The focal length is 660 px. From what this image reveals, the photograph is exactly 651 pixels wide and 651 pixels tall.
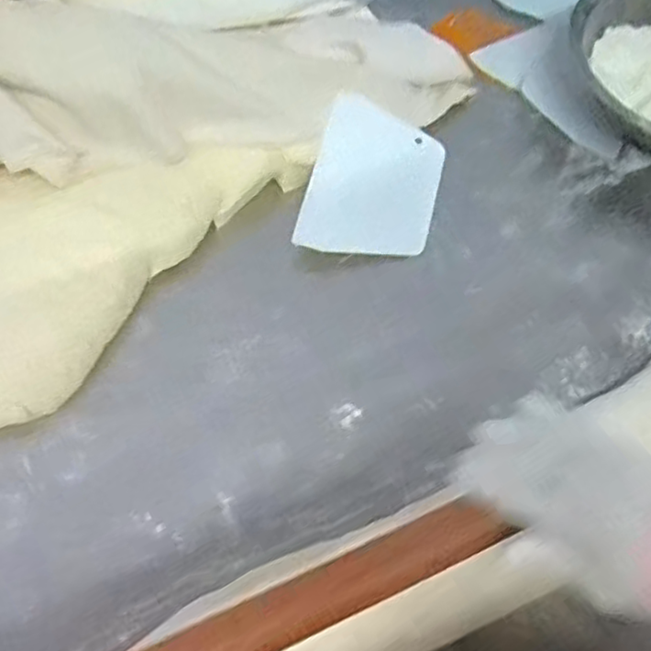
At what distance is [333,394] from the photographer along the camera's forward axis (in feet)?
1.901

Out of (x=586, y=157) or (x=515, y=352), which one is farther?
(x=586, y=157)

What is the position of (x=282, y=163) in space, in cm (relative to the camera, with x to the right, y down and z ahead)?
(-4.4, -16.6, 68.3)

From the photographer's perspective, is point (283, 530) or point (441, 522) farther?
point (283, 530)

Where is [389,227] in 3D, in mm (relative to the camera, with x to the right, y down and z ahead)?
(63, -97, 659)

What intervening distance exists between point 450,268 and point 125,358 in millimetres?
315

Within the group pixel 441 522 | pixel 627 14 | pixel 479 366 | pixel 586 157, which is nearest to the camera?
pixel 441 522

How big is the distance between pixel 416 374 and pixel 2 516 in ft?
1.174

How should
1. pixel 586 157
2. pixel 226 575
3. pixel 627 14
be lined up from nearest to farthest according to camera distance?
pixel 226 575 < pixel 586 157 < pixel 627 14

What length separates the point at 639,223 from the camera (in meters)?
0.679

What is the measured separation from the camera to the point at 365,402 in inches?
22.67

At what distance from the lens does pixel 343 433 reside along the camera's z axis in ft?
1.845

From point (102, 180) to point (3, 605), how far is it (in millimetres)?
364

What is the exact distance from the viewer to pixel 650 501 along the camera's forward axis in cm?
37.0

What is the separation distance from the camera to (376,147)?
2.278 ft

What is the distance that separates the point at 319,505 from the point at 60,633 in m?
0.207

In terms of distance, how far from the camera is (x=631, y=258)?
65.0 centimetres

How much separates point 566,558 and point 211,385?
0.329 m

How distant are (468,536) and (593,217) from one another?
1.366 ft

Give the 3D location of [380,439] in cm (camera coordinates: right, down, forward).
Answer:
(4.6, 9.6, 55.7)

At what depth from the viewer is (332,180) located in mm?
665

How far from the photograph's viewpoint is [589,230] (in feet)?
2.166
